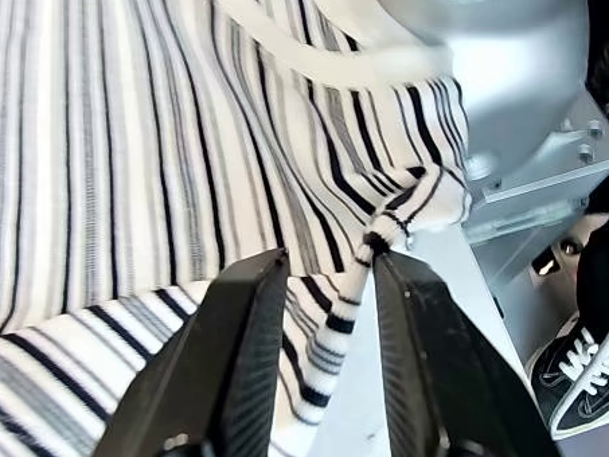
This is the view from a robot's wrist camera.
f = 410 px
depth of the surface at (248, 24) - 6.8 inches.
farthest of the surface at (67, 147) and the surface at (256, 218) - The surface at (67, 147).
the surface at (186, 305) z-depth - 5.5 inches.
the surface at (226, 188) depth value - 6.2 inches.
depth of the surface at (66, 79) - 7.6 inches.
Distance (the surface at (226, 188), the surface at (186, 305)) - 1.8 inches.
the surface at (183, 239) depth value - 6.1 inches.
